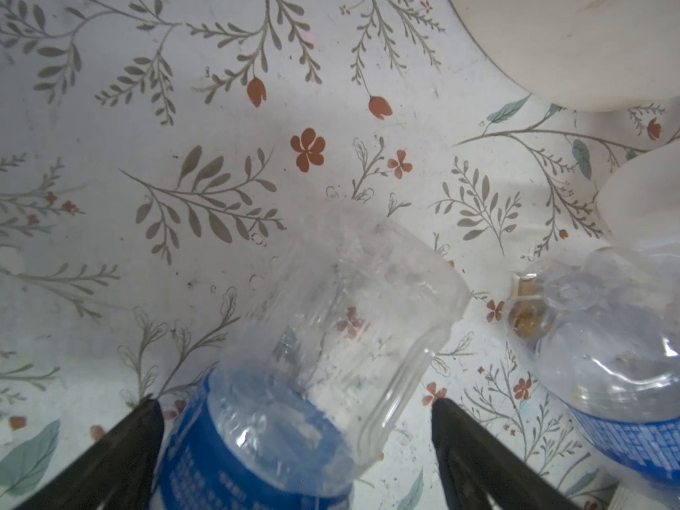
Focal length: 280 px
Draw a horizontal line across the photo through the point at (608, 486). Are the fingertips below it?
No.
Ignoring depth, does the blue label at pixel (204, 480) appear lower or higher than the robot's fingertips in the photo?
Lower.
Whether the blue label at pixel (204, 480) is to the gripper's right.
No.
